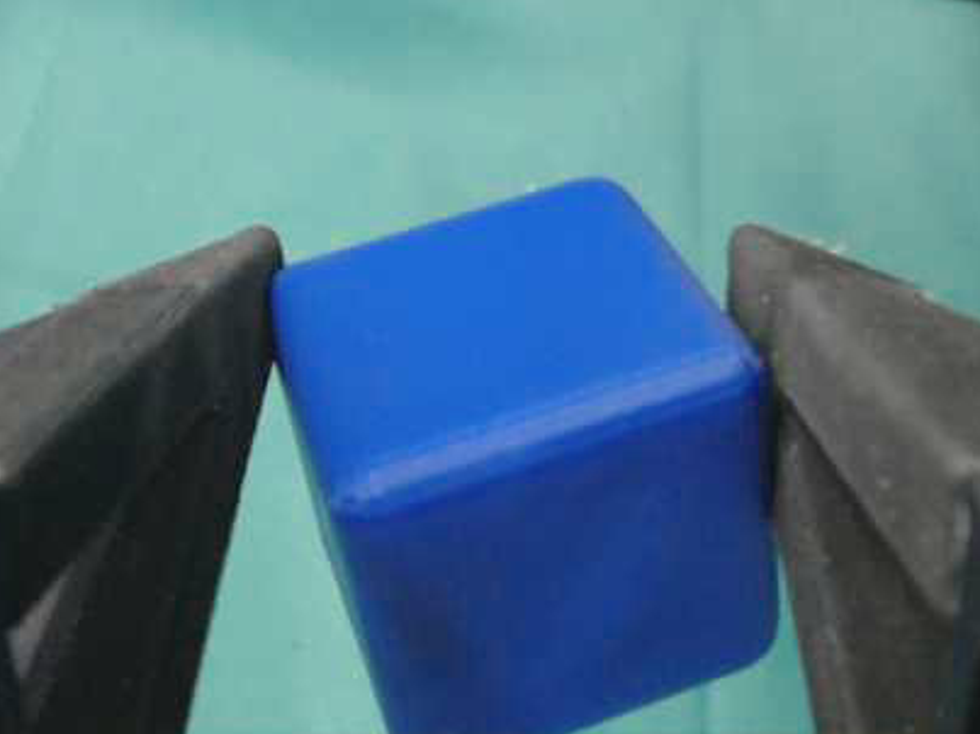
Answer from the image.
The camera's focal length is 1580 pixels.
(1) What's the minimum gripper opening that fits around the blue block?
Solution: 0.034 m
(2) Depth of the blue block from the viewer?
Solution: 0.113 m
